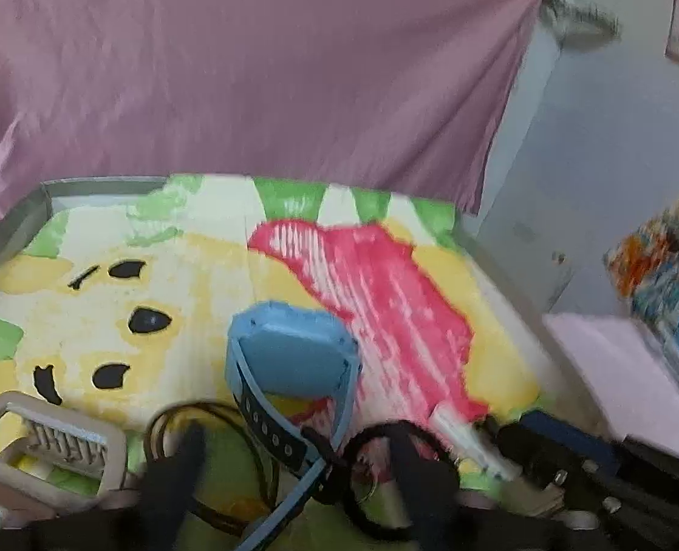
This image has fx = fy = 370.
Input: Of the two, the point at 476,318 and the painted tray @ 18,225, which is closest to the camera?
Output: the painted tray @ 18,225
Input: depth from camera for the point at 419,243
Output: 30 centimeters
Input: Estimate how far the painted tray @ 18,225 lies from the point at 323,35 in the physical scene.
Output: 79 centimeters
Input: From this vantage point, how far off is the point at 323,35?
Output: 74 centimeters
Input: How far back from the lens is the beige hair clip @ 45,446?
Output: 9 centimeters
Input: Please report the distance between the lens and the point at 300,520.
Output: 12 centimeters
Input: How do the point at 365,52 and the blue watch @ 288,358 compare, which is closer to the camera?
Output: the blue watch @ 288,358
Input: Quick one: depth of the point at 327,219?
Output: 28 centimeters
